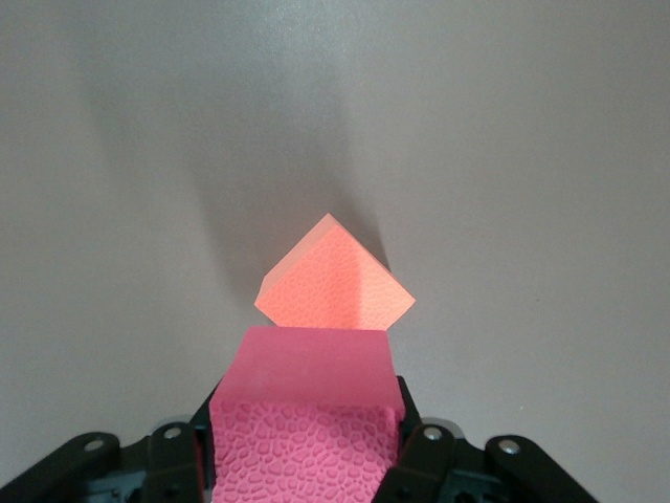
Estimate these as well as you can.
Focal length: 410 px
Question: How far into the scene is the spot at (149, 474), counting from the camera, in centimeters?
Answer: About 9.2 cm.

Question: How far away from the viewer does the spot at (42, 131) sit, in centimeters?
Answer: About 24.1 cm.

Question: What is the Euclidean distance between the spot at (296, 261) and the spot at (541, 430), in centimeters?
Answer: About 23.8 cm.

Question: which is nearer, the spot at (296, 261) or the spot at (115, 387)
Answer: The spot at (296, 261).

